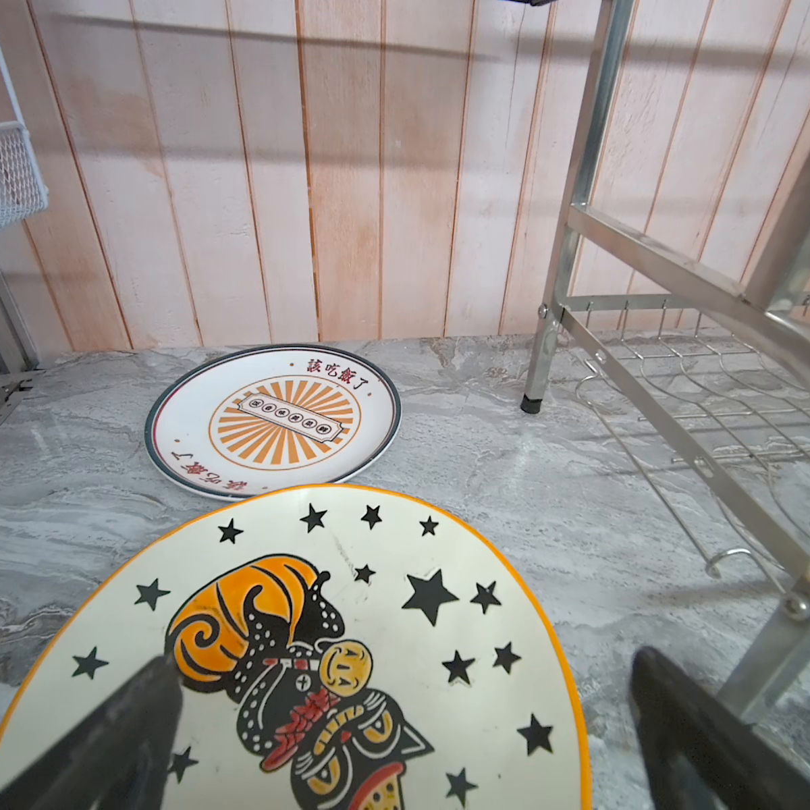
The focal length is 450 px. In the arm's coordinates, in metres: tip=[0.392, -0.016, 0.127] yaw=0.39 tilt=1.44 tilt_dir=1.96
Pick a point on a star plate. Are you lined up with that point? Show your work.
Star plate: pixel (364, 615)
Where the gripper would land if it went straight down: below the image
Offset right in the image ~ -0.015 m
Offset up in the image ~ 0.084 m
Image right, in the arm's axes = (cos(yaw), sin(yaw)) = (cos(0.39), sin(0.39)) = (0.925, 0.380)
Image up, in the arm's axes = (-sin(yaw), cos(yaw)) = (-0.380, 0.925)
Move = offset right * image right + offset up * image up = -0.015 * (0.925, 0.380) + 0.084 * (-0.380, 0.925) = (-0.046, 0.072) m
Target = tip + move = (0.392, -0.016) + (-0.046, 0.072) = (0.346, 0.056) m
Distance to move = sqrt((-0.046)**2 + 0.072**2) = 0.085 m
Lined up (within 0.02 m)? 0.085 >= 0.02, so no
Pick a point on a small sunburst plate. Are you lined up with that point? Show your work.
Small sunburst plate: pixel (273, 420)
Where the gripper would land if it went straight down: below the image
Offset right in the image ~ -0.094 m
Offset up in the image ~ 0.234 m
Image right, in the arm's axes = (cos(yaw), sin(yaw)) = (cos(0.39), sin(0.39)) = (0.925, 0.380)
Image up, in the arm's axes = (-sin(yaw), cos(yaw)) = (-0.380, 0.925)
Move = offset right * image right + offset up * image up = -0.094 * (0.925, 0.380) + 0.234 * (-0.380, 0.925) = (-0.176, 0.181) m
Target = tip + move = (0.392, -0.016) + (-0.176, 0.181) = (0.216, 0.165) m
Distance to move = sqrt((-0.176)**2 + 0.181**2) = 0.252 m
Lined up (within 0.02 m)? 0.252 >= 0.02, so no
